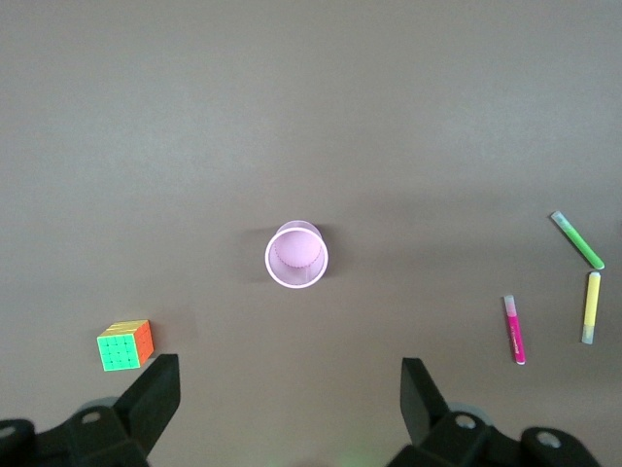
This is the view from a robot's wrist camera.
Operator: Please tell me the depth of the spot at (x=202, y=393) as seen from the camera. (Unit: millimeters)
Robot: around 682 mm
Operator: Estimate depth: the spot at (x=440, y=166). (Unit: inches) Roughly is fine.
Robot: around 24 in
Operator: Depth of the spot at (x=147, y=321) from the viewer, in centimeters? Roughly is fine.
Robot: around 65 cm
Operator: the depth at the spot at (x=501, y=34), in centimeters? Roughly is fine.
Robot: around 58 cm
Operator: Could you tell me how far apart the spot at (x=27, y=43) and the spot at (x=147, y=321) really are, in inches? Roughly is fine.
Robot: around 19 in
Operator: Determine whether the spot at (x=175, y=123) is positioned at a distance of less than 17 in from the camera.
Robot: no
